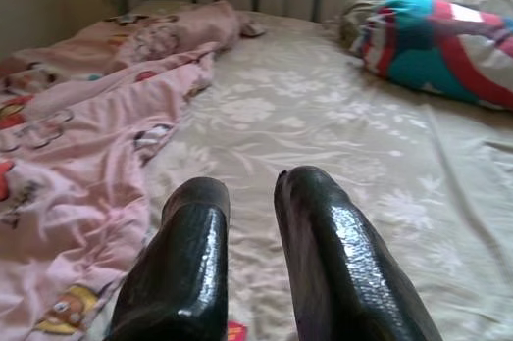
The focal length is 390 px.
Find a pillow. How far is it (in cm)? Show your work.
Location: (423, 42)
Endpoints: (452, 97), (475, 10)
Span in pixels = sqrt((475 - 452)**2 + (97 - 10)**2) = 90 px
Physical span ~ 20.5 cm
Depth = focal length * physical span / span in pixels = 390 * 20.5 / 90 = 88.8 cm
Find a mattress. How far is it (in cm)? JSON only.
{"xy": [453, 180], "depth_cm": 70.8}
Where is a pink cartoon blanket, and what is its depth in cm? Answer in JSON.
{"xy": [43, 140], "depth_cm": 64.0}
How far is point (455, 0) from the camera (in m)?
1.098
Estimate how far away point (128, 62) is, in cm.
87.4
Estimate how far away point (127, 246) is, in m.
0.508
